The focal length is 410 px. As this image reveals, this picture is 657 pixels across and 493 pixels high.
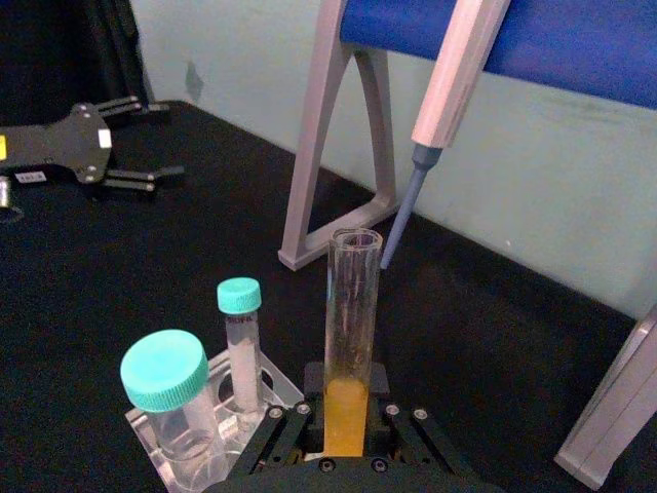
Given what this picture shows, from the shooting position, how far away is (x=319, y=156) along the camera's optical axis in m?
0.35

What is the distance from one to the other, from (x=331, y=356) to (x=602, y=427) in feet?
0.65

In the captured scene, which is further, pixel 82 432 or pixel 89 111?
pixel 89 111

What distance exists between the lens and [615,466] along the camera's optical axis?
0.25m

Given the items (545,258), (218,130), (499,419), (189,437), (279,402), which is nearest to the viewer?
(189,437)

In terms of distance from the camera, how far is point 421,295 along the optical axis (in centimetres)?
37.5

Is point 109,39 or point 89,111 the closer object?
point 89,111

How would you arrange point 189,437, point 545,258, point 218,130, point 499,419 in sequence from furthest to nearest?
point 218,130
point 545,258
point 499,419
point 189,437

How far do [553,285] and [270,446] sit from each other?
351mm

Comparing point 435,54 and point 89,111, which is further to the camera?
point 89,111

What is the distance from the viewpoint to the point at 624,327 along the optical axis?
0.34 metres

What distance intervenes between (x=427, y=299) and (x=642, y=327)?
16.5cm

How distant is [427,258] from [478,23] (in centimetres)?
24.6

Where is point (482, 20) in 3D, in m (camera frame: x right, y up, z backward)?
(0.082, 0.118, -0.208)

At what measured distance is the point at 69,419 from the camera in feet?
0.89

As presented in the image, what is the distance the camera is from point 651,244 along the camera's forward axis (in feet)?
1.06

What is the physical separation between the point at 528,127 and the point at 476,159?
59mm

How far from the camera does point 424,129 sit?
23.9 centimetres

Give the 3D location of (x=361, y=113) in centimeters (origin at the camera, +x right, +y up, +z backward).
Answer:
(4.3, 16.1, -48.8)

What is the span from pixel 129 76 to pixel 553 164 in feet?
2.79

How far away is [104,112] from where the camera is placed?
0.34 m

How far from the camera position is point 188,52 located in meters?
0.72

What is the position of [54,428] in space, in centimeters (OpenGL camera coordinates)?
(-18.1, -12.2, -26.7)
